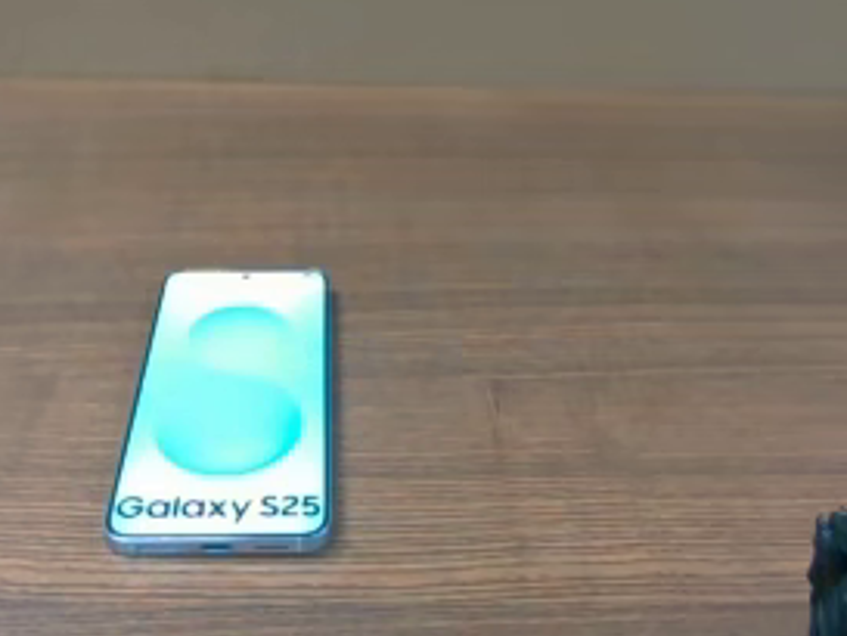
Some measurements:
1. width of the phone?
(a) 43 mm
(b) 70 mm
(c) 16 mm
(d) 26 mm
b
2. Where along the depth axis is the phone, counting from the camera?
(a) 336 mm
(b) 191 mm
a
